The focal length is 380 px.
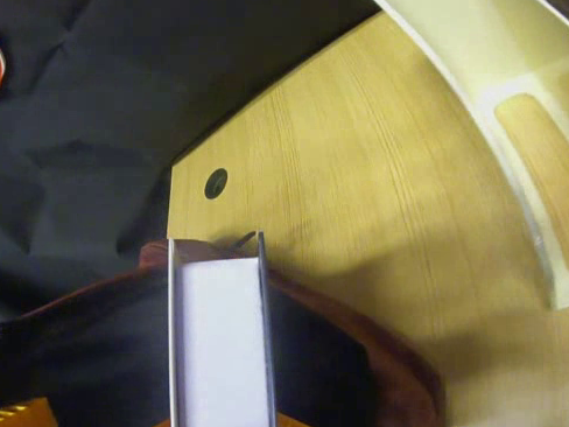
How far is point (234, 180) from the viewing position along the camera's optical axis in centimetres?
52.7

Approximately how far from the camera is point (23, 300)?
1.859 feet

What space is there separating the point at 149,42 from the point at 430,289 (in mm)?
416

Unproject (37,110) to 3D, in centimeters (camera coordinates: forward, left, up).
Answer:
(44.2, 34.5, 18.7)

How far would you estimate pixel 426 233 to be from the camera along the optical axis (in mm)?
319

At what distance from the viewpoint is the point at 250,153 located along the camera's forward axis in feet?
1.712

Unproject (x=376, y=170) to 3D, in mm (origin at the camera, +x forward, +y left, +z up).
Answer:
(378, -95, 51)

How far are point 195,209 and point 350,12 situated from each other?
403 mm

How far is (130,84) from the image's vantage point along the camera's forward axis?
1.448 ft

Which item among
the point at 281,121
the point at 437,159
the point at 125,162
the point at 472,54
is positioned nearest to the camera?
the point at 472,54

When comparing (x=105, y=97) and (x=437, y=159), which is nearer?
(x=437, y=159)

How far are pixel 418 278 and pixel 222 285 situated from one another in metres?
0.236

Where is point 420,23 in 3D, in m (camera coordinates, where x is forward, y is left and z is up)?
(0.226, -0.105, 0.156)

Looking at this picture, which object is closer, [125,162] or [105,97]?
[105,97]

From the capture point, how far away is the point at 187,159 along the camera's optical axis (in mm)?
627

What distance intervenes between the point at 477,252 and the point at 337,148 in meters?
0.207

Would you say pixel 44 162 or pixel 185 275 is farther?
pixel 44 162

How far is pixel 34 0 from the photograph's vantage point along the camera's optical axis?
264 mm

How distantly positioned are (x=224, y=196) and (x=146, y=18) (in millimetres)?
298

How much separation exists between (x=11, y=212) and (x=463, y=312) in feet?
2.339

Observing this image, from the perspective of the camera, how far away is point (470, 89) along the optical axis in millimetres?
289

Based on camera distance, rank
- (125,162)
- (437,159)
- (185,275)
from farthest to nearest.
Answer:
(125,162) > (437,159) > (185,275)

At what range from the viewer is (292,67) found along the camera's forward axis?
1.587 ft
